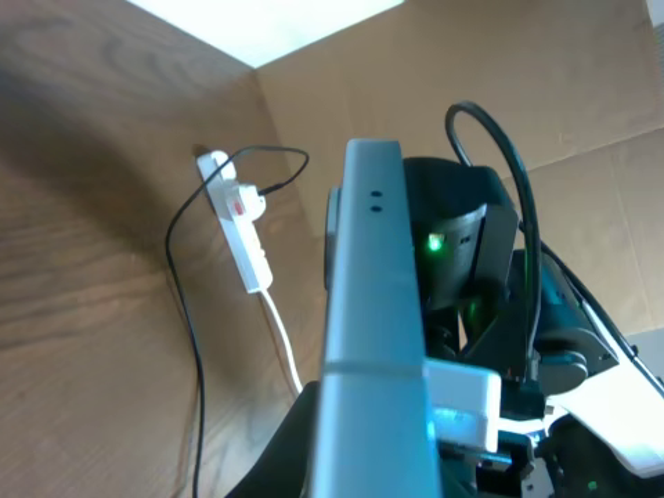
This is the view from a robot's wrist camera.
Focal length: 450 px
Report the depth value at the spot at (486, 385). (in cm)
Approximately 13.2 cm.
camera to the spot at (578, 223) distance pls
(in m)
Approximately 0.934 m.
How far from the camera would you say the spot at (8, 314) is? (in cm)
Approximately 30.8 cm.
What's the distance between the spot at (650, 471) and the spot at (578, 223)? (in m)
Approximately 0.700 m.
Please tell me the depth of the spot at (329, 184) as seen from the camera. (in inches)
Approximately 40.8 in.
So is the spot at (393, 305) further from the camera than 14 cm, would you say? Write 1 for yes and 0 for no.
0
